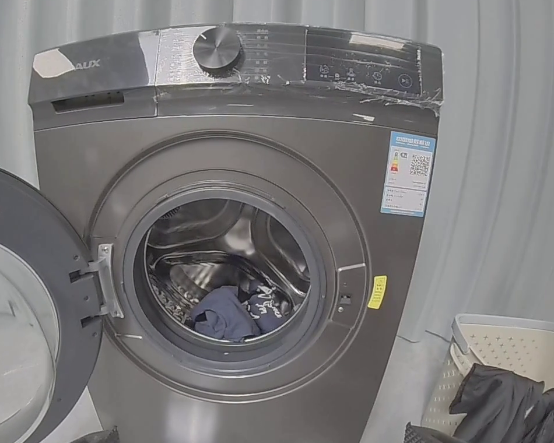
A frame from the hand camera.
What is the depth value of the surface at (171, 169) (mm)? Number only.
419
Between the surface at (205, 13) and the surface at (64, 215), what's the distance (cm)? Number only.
74.2
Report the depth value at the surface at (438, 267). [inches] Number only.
40.9
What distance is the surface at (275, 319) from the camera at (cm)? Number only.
72.3
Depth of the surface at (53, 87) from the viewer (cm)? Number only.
36.8
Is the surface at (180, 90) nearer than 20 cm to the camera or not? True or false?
False
